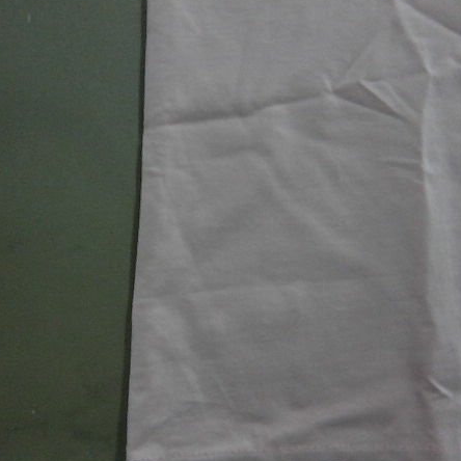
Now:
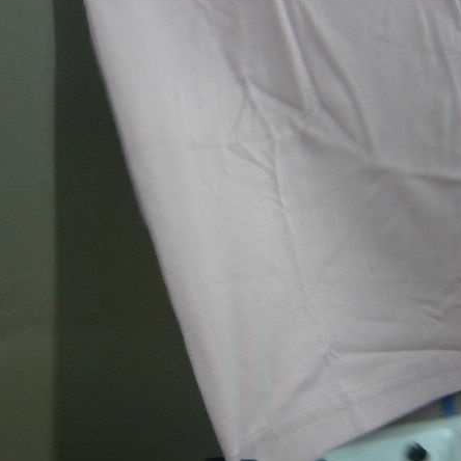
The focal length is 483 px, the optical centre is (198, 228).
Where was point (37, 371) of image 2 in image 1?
out of view
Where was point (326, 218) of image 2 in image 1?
out of view
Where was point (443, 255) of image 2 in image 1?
out of view
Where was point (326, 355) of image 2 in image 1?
out of view
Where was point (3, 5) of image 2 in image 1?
out of view
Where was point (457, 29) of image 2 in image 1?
out of view
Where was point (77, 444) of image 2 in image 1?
out of view
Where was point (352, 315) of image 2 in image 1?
out of view
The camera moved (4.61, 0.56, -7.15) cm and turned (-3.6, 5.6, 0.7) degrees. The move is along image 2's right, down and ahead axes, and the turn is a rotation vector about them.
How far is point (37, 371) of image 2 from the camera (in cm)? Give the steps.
Same point in image 1: out of view, so can't triangulate
Estimated depth ≈ 23.8 cm
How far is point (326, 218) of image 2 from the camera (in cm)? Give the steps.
Same point in image 1: out of view, so can't triangulate
Estimated depth ≈ 26.9 cm
